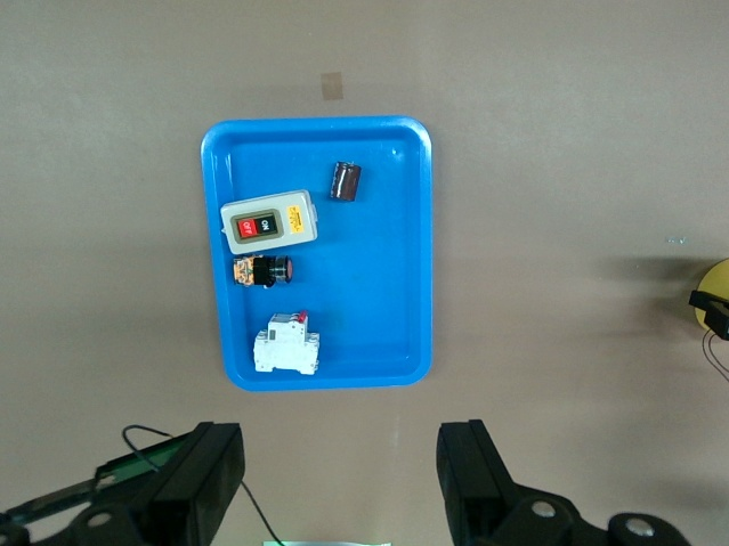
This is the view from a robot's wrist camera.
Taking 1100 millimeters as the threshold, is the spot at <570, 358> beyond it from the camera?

nope

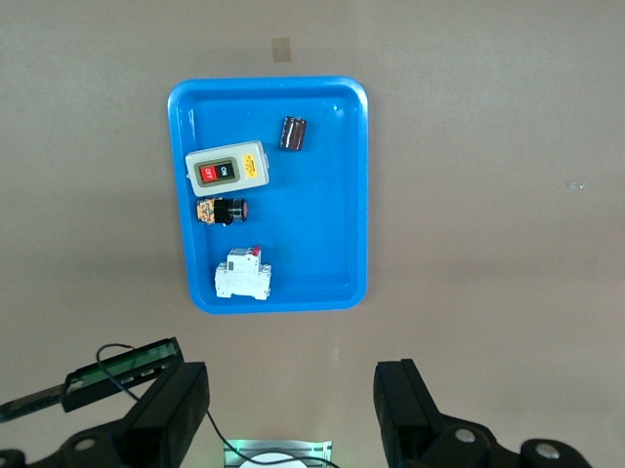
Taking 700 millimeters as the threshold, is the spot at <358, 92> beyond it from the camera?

nope

